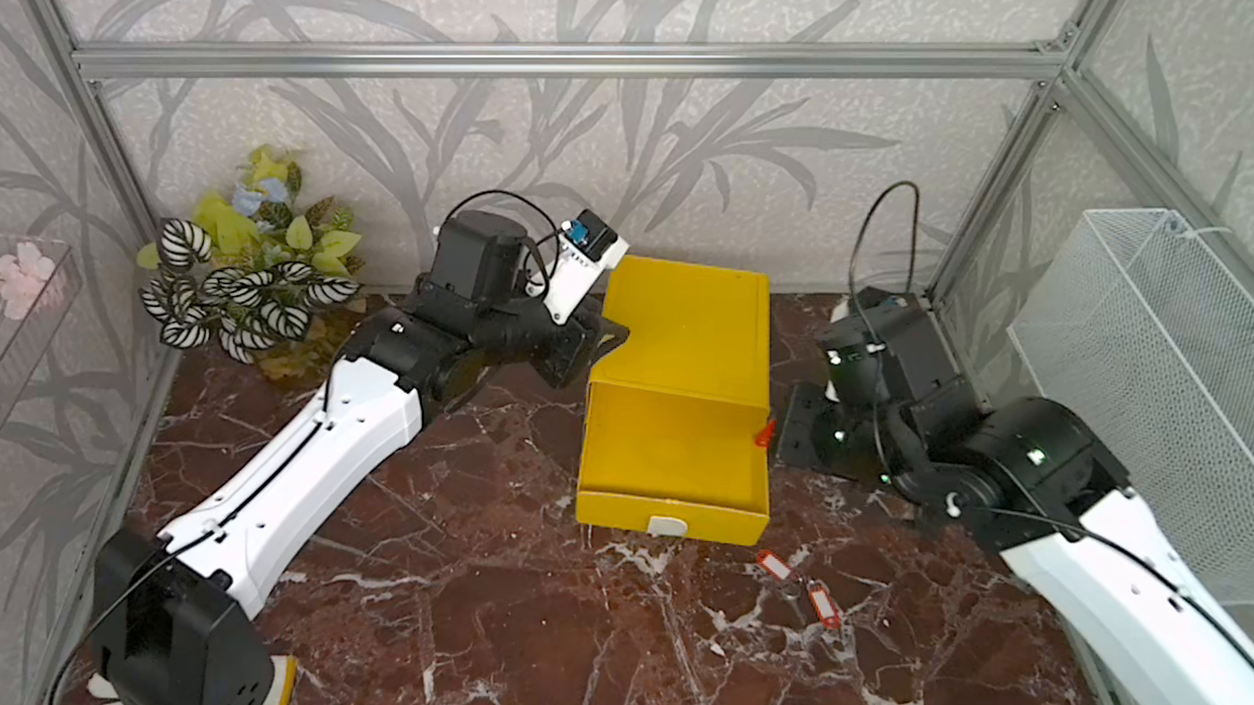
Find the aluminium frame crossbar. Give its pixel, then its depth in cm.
(94, 64), 95.2 cm
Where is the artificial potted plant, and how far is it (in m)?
(261, 276), 0.874 m
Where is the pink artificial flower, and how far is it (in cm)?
(15, 282), 78.2 cm
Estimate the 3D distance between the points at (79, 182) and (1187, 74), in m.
1.265
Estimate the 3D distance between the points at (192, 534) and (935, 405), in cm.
45.1
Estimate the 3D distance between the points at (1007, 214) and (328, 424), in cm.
102.7
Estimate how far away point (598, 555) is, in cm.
95.4
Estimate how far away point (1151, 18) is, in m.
0.861
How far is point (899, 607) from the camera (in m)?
0.914
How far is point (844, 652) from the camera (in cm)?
88.4
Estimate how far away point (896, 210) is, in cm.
117.3
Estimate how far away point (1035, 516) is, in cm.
42.2
